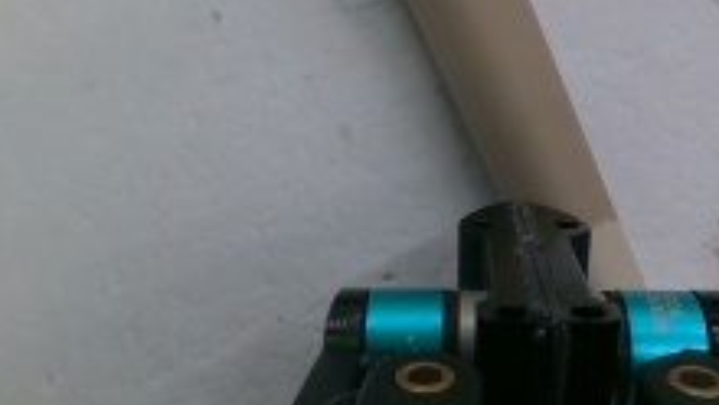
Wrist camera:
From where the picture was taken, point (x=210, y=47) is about 13.1 centimeters away.
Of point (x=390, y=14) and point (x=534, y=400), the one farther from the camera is point (x=390, y=14).
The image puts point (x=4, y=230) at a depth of 11.5 centimeters.
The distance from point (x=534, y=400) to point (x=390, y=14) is 8.6 centimeters.
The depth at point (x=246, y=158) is 12.1 centimeters.
